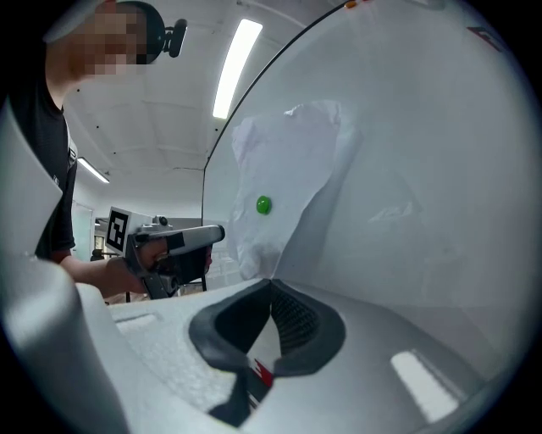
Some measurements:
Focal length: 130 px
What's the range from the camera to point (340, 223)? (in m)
0.119 m

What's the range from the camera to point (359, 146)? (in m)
0.104 m

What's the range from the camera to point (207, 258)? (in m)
0.205 m

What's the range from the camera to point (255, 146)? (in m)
0.216 m

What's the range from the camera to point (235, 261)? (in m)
0.297 m

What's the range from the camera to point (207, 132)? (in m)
2.615 m

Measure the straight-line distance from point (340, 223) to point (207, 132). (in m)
3.632 m

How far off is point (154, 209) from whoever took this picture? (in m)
3.176 m

